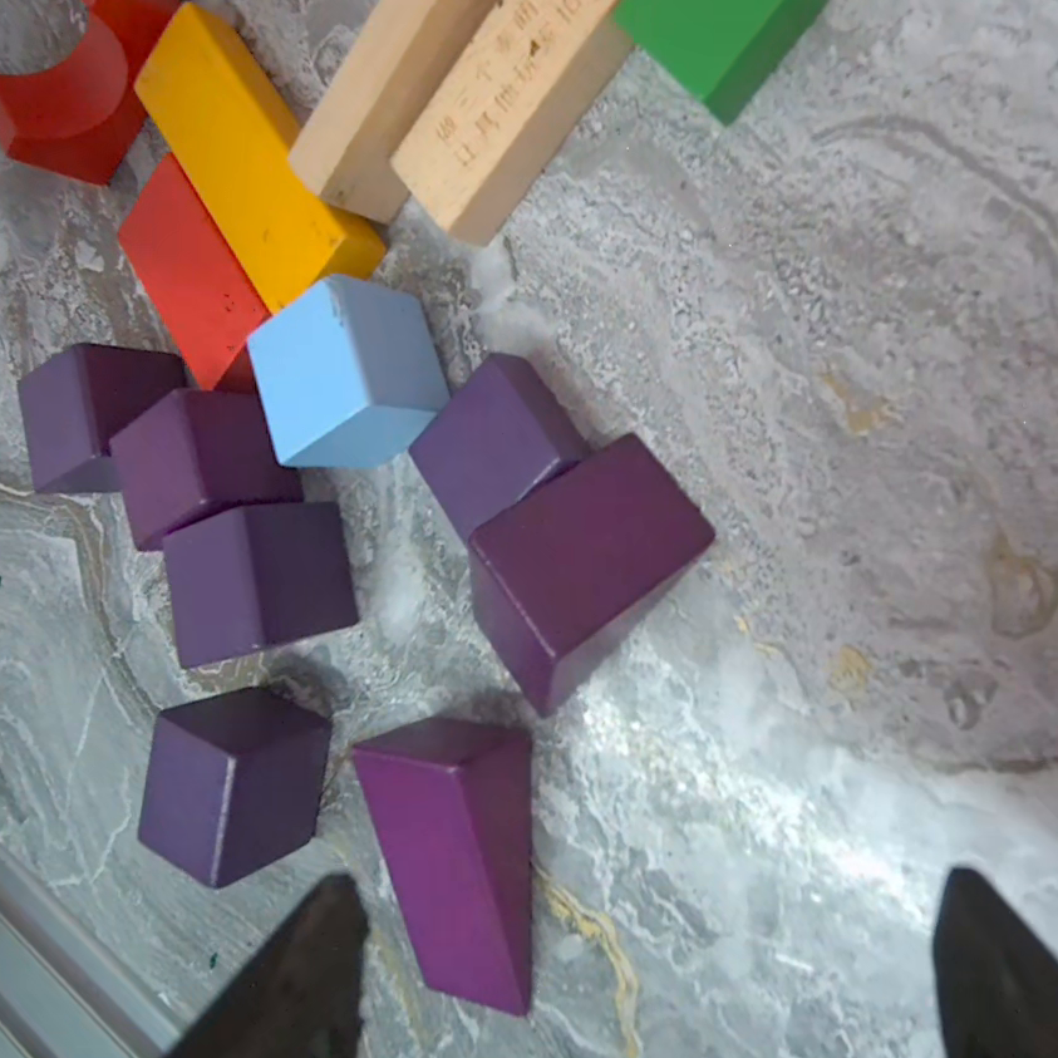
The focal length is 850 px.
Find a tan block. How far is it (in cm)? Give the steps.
Location: (546, 54)
Endpoints: (483, 21), (594, 99)
Size in pixels = sqrt((594 - 483)**2 + (99 - 21)**2) = 136 px
Physical size ~ 2.9 cm
Distance from the camera = focal length * physical size / size in pixels = 850 * 2.9 / 136 = 18.1 cm
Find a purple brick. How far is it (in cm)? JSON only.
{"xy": [446, 776], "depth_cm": 17.1}
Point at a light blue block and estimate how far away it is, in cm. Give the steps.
Location: (353, 388)
Endpoints: (260, 397), (433, 348)
Size in pixels = sqrt((433 - 260)**2 + (397 - 348)**2) = 180 px
Physical size ~ 3.9 cm
Distance from the camera = focal length * physical size / size in pixels = 850 * 3.9 / 180 = 18.4 cm
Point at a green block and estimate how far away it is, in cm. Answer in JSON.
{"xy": [722, 1], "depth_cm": 16.2}
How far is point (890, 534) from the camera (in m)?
0.159
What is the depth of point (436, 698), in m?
0.205
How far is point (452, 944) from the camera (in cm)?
18.9
